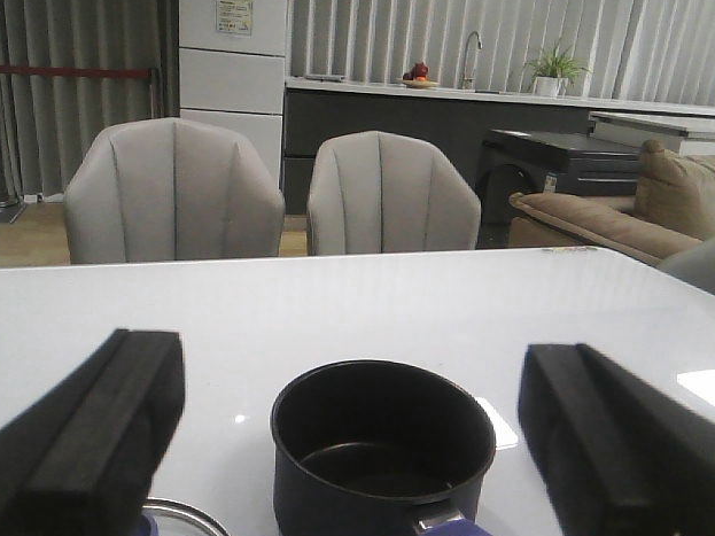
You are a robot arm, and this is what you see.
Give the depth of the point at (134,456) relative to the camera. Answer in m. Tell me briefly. Depth: 0.08 m.
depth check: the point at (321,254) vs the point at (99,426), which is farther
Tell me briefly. It's the point at (321,254).
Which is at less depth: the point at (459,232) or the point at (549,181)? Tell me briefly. Pretty sure it's the point at (459,232).
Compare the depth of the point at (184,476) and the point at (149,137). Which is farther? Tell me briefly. Looks like the point at (149,137).
